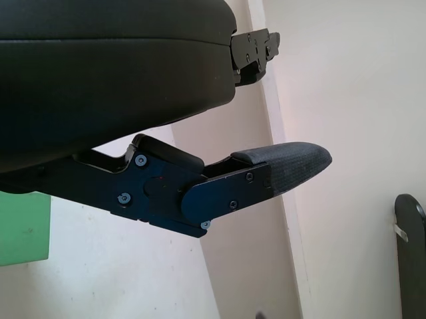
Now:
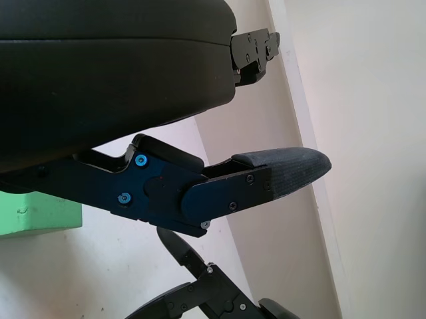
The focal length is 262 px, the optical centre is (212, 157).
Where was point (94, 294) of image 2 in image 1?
out of view
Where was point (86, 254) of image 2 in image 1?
[49, 283]
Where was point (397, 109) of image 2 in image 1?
[363, 139]
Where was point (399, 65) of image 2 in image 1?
[365, 99]
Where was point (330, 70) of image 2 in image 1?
[304, 98]
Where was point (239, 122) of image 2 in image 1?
[216, 142]
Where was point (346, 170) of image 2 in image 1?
[315, 194]
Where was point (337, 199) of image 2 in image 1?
[306, 221]
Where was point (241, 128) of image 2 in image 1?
[217, 148]
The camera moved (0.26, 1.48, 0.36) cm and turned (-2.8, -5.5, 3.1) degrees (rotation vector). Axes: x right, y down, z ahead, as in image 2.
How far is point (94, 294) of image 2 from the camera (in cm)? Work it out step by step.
Same point in image 1: out of view, so can't triangulate
Depth ≈ 22.1 cm
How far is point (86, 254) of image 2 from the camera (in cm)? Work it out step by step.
Same point in image 1: (49, 283)
Lens distortion: small
With the camera's turn undone = (49, 283) rotated by (2.8, 5.5, -3.1) degrees = (91, 269)
Parallax in y = 269 - 254 = 15 px
Pixels from centre = 269 - 157 = 112 px
Depth = (focal length * move down - pixels from centre * move ahead) / parallax = (262 * 1.48 - 112 * 0.36) / 15 = (387.76 - 40.32) / 15 = 347.44 / 15 = 23.2 cm
